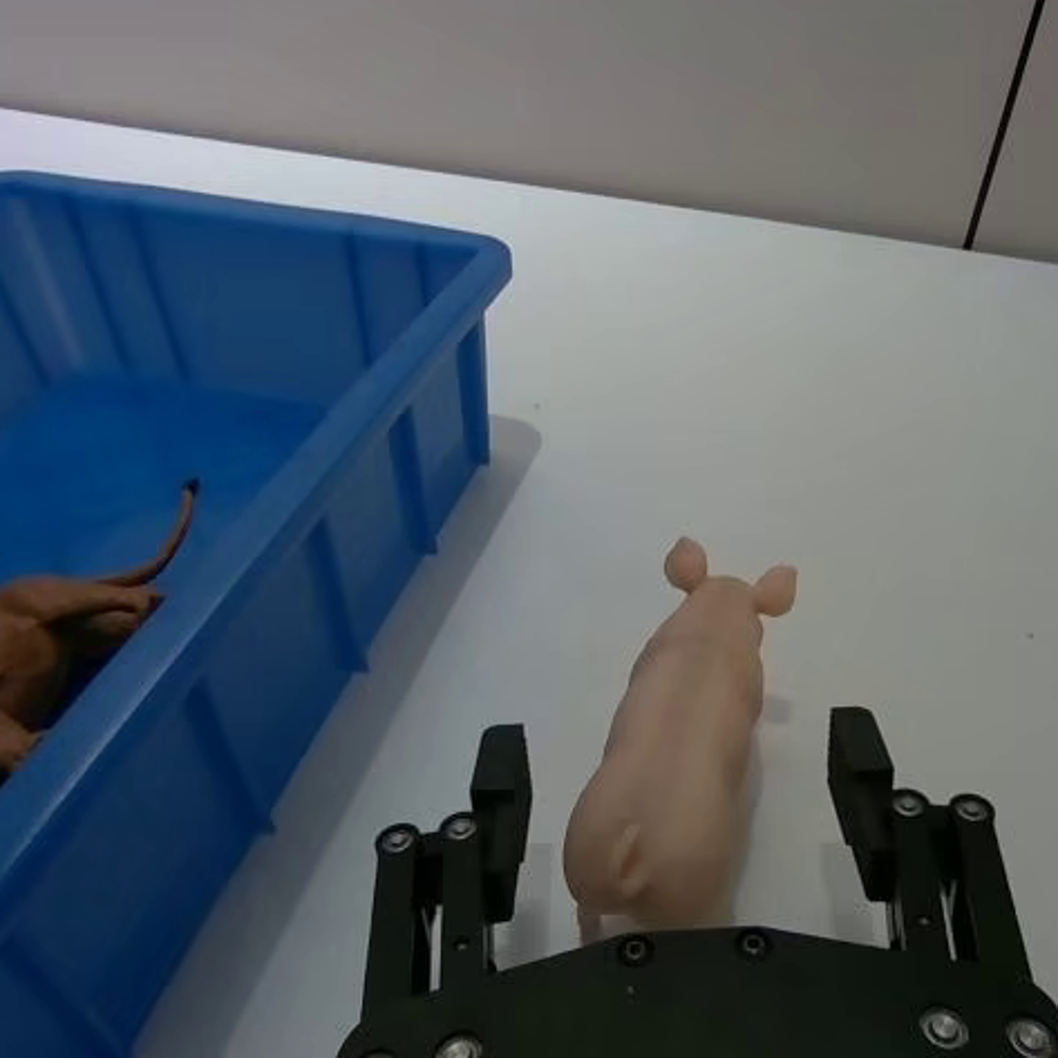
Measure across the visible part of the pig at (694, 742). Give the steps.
Real size ~ 2.9 cm
Edges: (612, 725), (754, 755)
Size in pixels = sqrt((754 - 612)**2 + (755 - 725)**2) = 145 px
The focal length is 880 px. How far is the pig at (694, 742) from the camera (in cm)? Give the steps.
Depth = focal length * real size / size in pixels = 880 * 2.9 / 145 = 17.6 cm
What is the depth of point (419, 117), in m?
0.49
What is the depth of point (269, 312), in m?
0.29
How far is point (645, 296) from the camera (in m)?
0.40
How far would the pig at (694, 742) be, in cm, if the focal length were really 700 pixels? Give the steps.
Depth = focal length * real size / size in pixels = 700 * 2.9 / 145 = 14.0 cm
